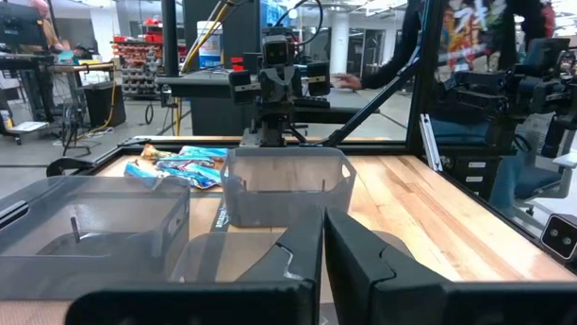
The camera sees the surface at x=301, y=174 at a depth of 20.6 inches.
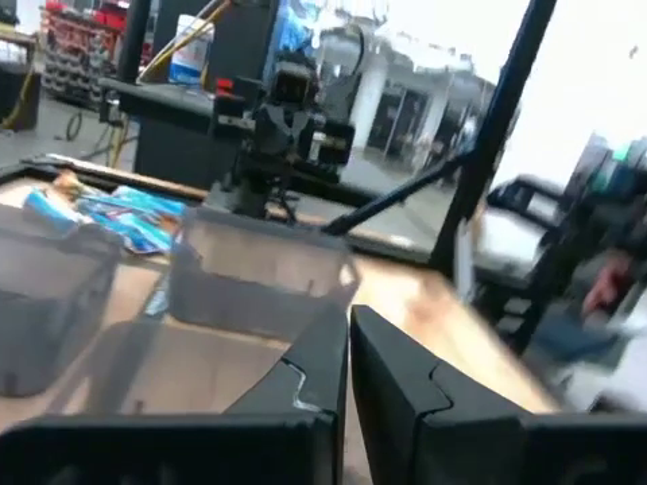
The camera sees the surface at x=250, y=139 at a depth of 20.8 inches.
